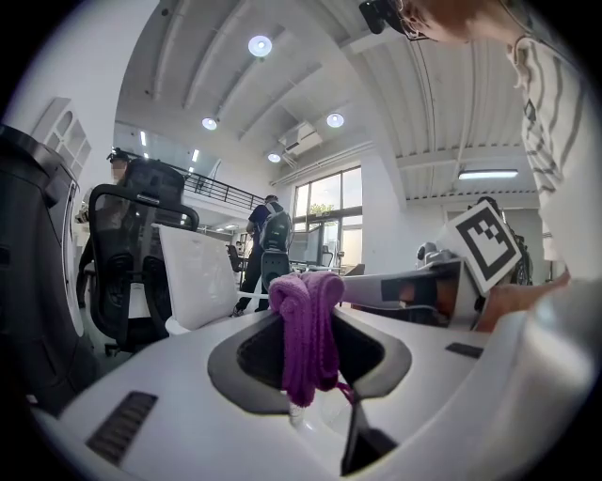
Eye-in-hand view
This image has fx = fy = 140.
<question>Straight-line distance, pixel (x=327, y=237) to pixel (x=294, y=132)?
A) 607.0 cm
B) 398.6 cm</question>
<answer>B)</answer>
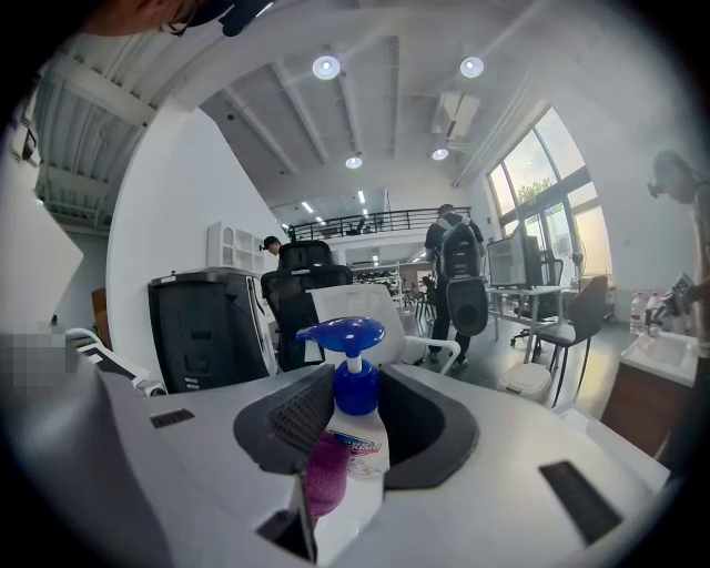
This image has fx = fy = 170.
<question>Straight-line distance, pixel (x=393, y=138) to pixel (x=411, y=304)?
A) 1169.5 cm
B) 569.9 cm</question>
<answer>B)</answer>
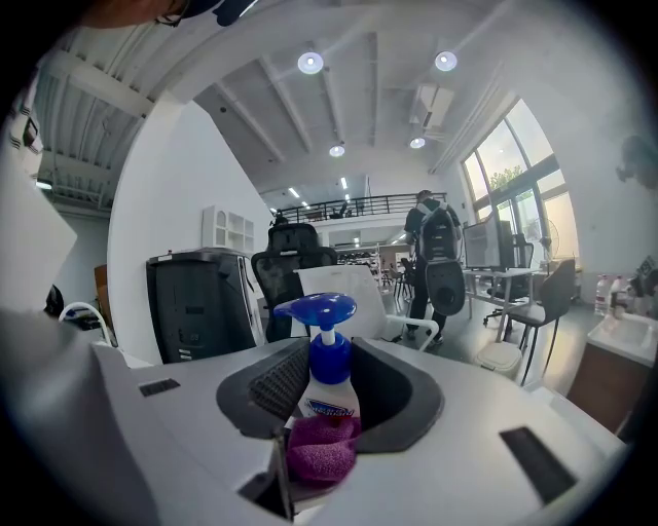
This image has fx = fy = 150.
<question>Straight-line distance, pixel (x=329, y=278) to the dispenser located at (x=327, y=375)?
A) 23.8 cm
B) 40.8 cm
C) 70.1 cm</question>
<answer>C)</answer>
